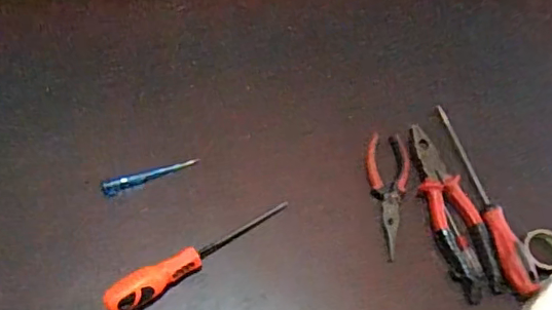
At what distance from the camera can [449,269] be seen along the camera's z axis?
2.072ft

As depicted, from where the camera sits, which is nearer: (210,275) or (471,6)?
(210,275)

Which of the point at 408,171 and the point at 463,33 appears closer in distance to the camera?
the point at 408,171

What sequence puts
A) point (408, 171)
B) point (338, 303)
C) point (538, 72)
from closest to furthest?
point (338, 303) < point (408, 171) < point (538, 72)

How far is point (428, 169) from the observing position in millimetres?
678

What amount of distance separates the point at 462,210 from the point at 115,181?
1.307ft

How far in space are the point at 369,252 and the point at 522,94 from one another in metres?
0.346

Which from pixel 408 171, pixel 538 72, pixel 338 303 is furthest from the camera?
pixel 538 72

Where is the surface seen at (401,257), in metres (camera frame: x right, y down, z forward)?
(0.140, 0.115, 0.637)

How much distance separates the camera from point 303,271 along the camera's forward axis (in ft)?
2.054

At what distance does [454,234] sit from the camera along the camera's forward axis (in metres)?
0.639

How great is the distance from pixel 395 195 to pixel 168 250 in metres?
0.268

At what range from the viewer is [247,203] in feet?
2.281

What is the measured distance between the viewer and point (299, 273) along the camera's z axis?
62.5cm

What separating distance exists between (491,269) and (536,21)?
1.282 ft

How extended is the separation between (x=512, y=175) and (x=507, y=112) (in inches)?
3.46

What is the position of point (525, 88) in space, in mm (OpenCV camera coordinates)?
(341, -88, 809)

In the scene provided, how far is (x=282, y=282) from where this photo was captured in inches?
24.32

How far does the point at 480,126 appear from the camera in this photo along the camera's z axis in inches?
32.86

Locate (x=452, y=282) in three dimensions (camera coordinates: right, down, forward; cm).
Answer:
(19.4, 14.2, 62.7)

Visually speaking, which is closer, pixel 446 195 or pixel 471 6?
pixel 446 195

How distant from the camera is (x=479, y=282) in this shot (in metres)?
0.620

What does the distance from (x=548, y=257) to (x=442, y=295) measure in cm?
12.8
